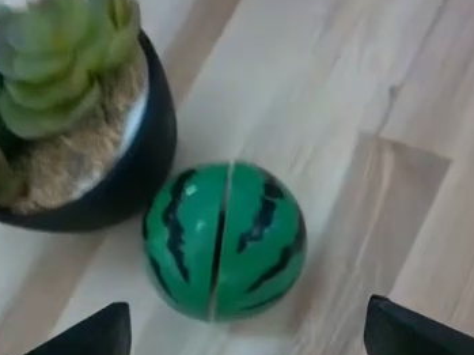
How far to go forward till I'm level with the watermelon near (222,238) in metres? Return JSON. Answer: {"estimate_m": 0.038}
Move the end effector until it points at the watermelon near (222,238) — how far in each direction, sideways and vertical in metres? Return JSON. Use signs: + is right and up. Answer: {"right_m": -0.004, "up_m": 0.008}
